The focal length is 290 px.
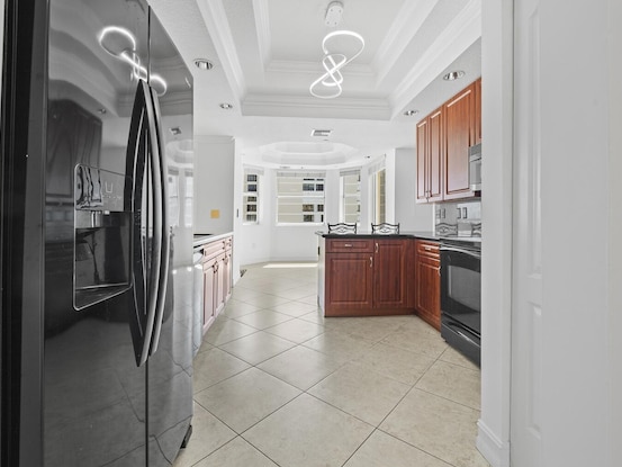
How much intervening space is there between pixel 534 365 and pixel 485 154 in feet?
3.13

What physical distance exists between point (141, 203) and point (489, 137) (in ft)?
5.01

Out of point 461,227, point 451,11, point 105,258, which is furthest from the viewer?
point 461,227

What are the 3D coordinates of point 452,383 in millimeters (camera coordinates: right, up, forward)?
(989, -1045, 2043)

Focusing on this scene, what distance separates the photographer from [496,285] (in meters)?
1.36

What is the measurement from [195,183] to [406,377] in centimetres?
427

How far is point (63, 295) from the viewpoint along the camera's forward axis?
622mm

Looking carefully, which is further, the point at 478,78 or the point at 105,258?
the point at 478,78

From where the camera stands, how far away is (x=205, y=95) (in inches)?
132

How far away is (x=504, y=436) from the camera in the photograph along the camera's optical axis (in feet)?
4.24

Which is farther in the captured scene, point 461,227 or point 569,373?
point 461,227

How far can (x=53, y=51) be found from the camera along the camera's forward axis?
1.85 ft

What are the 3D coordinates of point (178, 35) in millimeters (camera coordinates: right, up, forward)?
(-1081, 1611, 2329)

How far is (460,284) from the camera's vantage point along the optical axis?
251 centimetres

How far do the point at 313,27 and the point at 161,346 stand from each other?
127 inches

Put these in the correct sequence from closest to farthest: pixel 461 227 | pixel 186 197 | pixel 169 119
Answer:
pixel 169 119
pixel 186 197
pixel 461 227

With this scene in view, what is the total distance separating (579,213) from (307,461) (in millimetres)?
1427

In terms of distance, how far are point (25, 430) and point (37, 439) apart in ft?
0.11

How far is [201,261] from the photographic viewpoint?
8.17 ft

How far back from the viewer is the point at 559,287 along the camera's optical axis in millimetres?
678

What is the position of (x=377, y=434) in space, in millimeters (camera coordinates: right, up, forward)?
(342, -1042, 1512)

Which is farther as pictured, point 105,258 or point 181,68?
point 181,68

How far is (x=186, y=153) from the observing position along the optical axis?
4.45 ft
